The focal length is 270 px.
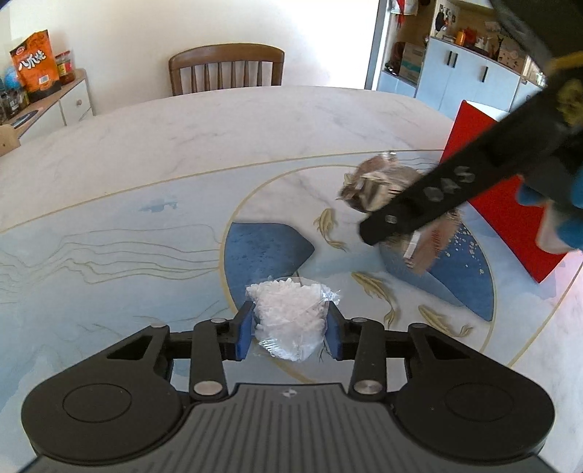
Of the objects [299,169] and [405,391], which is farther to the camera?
[299,169]

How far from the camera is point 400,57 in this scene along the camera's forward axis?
2.141 metres

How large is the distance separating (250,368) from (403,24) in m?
3.184

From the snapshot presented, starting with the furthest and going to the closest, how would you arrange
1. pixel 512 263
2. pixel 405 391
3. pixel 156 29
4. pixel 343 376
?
pixel 156 29, pixel 512 263, pixel 343 376, pixel 405 391

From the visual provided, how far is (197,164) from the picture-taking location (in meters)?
0.276

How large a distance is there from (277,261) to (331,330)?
0.093 metres

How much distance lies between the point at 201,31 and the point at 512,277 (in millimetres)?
1146

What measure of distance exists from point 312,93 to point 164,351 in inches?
20.41

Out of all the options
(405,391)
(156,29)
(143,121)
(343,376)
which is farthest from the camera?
(156,29)

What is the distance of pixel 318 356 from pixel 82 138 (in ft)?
1.511

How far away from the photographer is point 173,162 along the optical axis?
0.278m

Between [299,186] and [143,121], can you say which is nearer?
[299,186]

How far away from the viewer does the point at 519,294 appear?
0.603 ft

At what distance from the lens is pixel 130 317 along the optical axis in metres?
0.153

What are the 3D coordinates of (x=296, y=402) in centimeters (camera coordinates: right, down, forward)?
(0.2, 3.7, 5.5)

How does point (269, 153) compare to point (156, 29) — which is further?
point (156, 29)

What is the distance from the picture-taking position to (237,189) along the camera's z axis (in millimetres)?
249

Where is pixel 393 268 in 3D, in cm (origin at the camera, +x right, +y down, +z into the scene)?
(8.1, 2.1, 19.8)

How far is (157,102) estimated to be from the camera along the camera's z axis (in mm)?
416

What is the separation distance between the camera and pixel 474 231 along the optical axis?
23.8 cm

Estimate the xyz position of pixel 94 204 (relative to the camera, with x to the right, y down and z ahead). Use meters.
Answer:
(-0.198, -0.038, 0.224)

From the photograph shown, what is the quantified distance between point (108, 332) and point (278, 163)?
9.06 inches

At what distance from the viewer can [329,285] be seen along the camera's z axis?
0.185 meters
